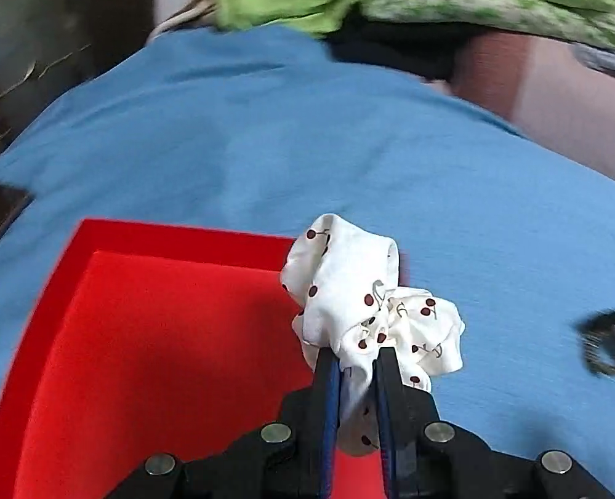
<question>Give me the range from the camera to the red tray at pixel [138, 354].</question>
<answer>20.7 cm.</answer>
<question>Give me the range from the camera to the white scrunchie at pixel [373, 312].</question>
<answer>11.2 cm.</answer>
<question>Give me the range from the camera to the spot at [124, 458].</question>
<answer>16.4 cm.</answer>
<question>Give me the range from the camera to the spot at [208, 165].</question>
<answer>33.9 cm.</answer>
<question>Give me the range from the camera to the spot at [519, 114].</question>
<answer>52.1 cm.</answer>
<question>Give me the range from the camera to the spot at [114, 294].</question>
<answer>23.7 cm.</answer>
